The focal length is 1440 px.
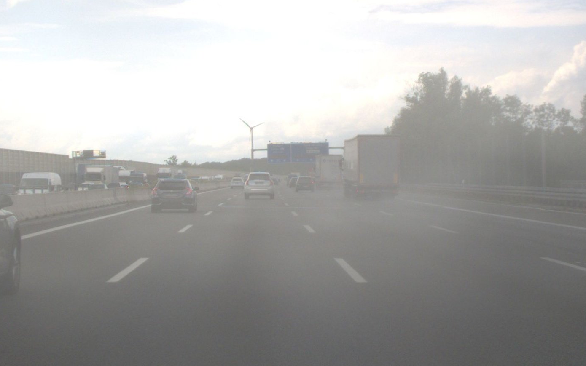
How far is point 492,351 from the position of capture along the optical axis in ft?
40.9

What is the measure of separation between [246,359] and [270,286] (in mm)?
7371

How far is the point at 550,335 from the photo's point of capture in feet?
44.8

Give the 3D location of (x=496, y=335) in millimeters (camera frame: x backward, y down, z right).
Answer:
(-13679, 1431, 1923)

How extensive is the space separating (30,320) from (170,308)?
1.90 m

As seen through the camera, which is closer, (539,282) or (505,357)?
(505,357)

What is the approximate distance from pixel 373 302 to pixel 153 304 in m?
2.59

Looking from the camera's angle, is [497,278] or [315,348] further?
[497,278]

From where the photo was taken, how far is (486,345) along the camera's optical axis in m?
12.9

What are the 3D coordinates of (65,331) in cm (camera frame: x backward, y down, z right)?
(-1375, 141, -217)

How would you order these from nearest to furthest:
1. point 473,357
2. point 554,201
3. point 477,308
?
point 473,357
point 477,308
point 554,201

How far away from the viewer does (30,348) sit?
1242 cm

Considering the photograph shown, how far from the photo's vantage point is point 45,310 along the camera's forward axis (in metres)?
15.8

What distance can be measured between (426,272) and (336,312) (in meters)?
6.78

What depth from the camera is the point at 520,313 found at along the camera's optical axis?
15.8 metres

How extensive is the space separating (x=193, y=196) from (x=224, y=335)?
1735 inches

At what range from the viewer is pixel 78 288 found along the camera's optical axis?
1891 cm

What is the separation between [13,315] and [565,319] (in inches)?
228

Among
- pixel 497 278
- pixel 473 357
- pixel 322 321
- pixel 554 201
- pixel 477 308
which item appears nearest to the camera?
pixel 473 357

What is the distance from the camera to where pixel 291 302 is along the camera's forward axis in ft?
56.0

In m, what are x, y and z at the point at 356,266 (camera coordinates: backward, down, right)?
(-23.86, 1.38, 1.05)

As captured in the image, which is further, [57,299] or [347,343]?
[57,299]

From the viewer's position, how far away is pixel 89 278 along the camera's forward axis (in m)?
20.7
